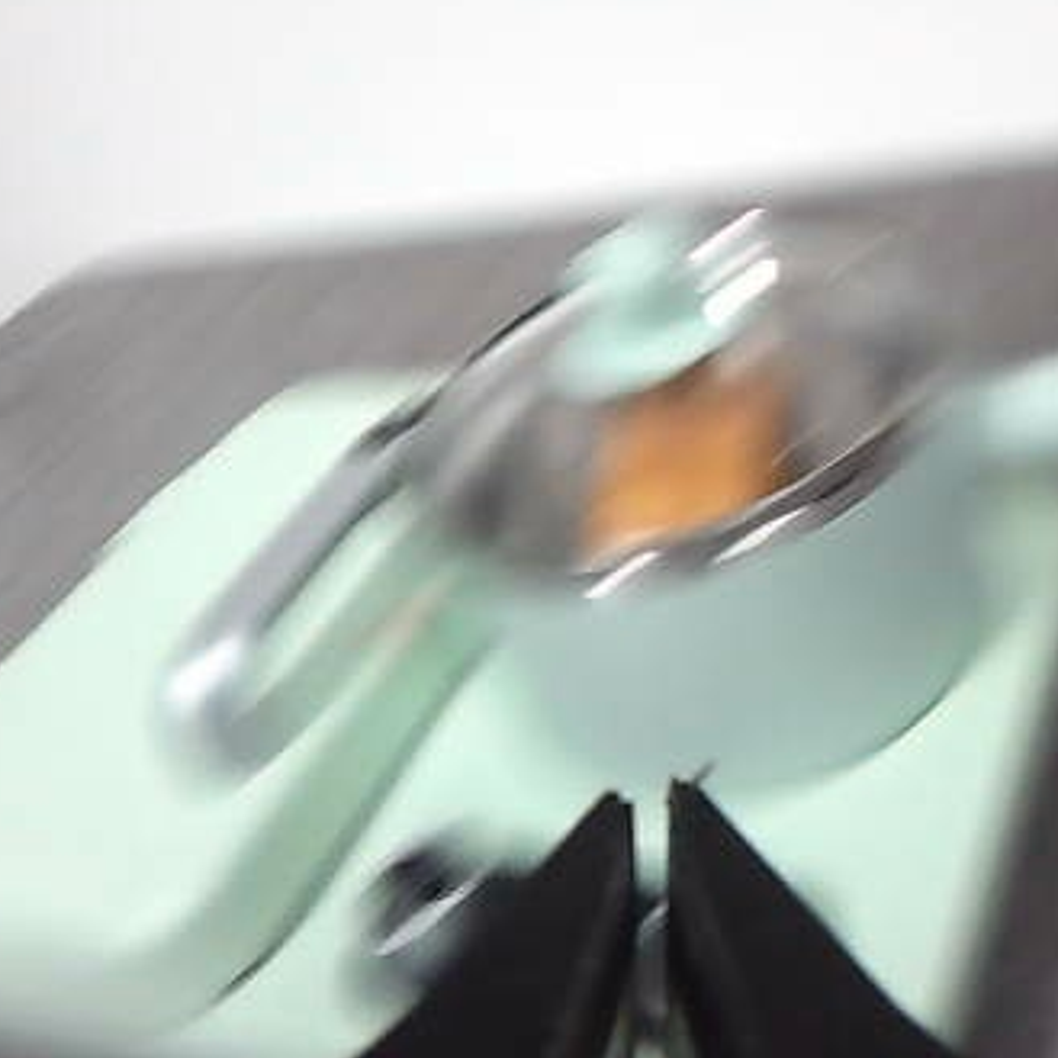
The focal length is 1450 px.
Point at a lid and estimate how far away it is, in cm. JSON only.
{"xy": [715, 390], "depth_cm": 40.7}
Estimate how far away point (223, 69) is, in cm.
95.0
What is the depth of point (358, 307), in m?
0.888
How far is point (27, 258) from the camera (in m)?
1.135
